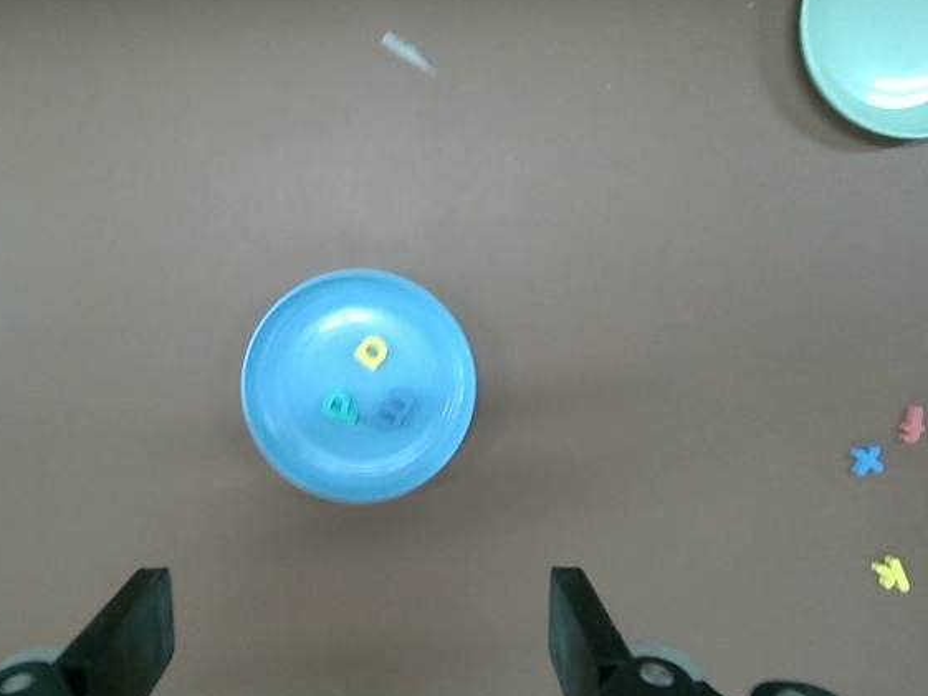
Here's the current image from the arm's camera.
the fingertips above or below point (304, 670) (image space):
above
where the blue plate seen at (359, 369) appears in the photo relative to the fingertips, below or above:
above
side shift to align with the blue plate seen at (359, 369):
0.029 meters left
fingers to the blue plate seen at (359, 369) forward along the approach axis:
0.396 meters
